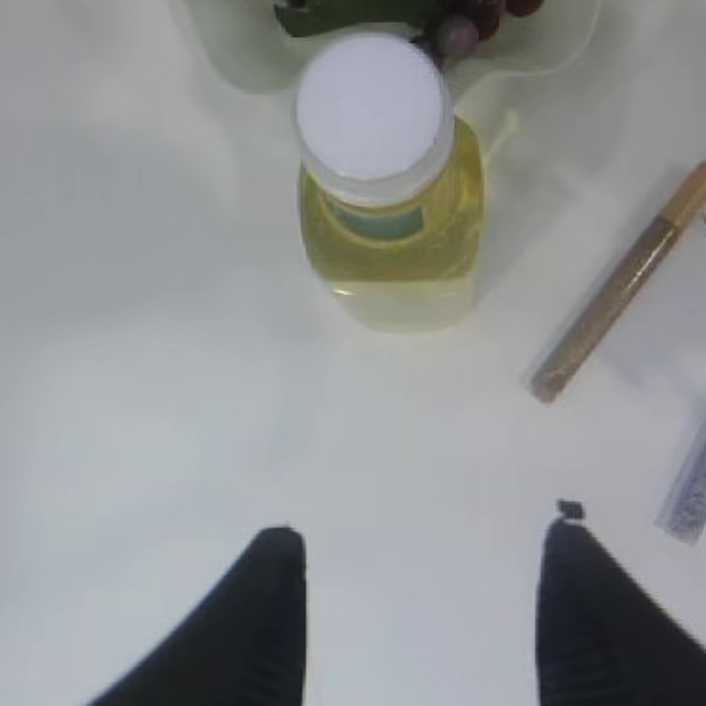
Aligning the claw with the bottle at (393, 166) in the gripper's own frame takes 0.6 cm left and 3.3 cm up.
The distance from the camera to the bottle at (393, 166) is 22.7 cm.
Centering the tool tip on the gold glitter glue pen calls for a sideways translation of 11.0 cm right.
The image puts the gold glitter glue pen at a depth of 41.6 cm.
